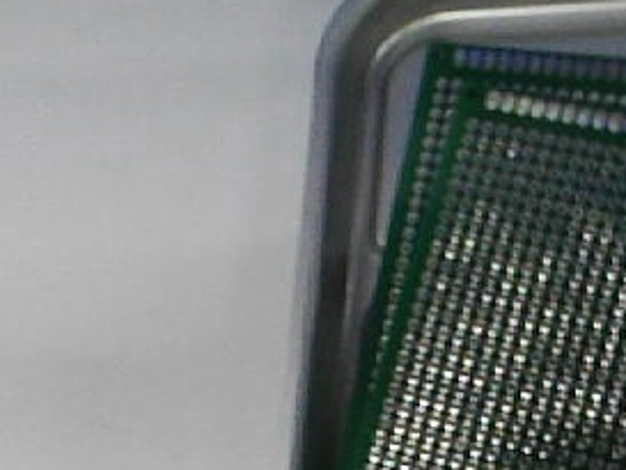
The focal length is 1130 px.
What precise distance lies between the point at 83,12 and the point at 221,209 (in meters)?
0.051

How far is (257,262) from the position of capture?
0.196 metres

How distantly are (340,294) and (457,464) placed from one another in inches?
1.33

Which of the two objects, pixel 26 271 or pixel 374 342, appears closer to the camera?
pixel 374 342

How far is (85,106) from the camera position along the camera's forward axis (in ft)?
0.715

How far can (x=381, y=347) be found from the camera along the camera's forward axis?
0.585 feet

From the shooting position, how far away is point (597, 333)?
0.165 meters

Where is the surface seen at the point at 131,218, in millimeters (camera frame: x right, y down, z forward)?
(-32, -3, 208)

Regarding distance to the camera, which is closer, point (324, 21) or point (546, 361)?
point (546, 361)

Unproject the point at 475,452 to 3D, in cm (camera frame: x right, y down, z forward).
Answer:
(2.4, 3.3, 16.8)

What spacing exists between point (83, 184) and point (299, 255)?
46mm

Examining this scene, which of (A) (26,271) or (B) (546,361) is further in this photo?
(A) (26,271)

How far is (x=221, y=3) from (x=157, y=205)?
39 millimetres

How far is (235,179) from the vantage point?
201 millimetres

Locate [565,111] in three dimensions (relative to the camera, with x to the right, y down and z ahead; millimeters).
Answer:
(40, -20, 176)

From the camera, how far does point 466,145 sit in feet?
0.595

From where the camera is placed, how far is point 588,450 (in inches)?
6.34

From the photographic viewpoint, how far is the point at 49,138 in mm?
219

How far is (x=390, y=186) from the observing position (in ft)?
0.609

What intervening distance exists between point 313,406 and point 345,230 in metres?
0.029

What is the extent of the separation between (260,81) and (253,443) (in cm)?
6.4
